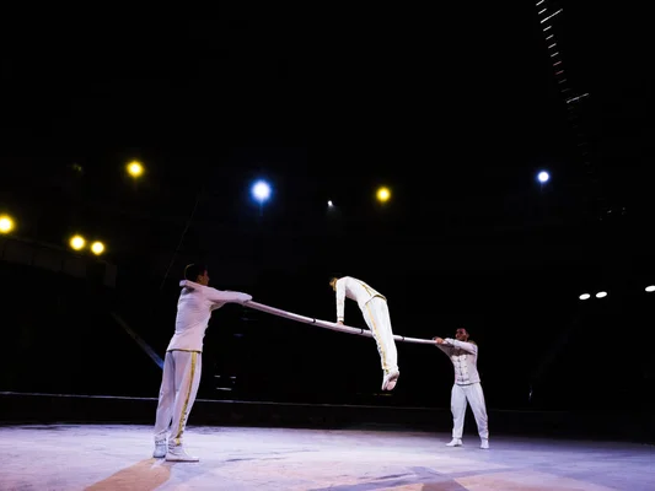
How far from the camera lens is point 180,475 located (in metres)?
4.07

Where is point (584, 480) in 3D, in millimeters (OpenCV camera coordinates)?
(2251, 2061, 4591)

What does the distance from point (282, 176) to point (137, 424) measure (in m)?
10.2

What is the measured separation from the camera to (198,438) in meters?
7.56

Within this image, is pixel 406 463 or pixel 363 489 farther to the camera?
pixel 406 463

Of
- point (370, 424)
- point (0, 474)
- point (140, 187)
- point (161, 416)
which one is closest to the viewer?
point (0, 474)

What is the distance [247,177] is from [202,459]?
45.0ft

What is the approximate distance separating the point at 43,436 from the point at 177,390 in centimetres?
309

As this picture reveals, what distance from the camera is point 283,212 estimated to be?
18.8 metres

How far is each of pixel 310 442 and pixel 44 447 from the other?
11.9 ft

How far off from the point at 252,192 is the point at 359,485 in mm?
15136

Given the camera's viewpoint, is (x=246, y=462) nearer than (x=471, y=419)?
Yes

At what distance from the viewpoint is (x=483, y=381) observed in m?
15.5

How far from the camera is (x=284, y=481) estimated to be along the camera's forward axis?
3.95 m

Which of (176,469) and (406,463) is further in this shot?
(406,463)

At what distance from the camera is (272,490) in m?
3.56

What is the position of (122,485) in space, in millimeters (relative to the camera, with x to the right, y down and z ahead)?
(-1411, 1651, 3568)

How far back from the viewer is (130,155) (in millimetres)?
16496

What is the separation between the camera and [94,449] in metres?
5.57

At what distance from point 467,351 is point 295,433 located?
3432mm

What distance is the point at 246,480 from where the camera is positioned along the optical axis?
156 inches

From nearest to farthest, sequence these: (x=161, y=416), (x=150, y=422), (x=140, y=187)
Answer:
(x=161, y=416)
(x=150, y=422)
(x=140, y=187)

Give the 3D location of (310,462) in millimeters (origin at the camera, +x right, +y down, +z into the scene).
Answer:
(-174, 2189, 5261)
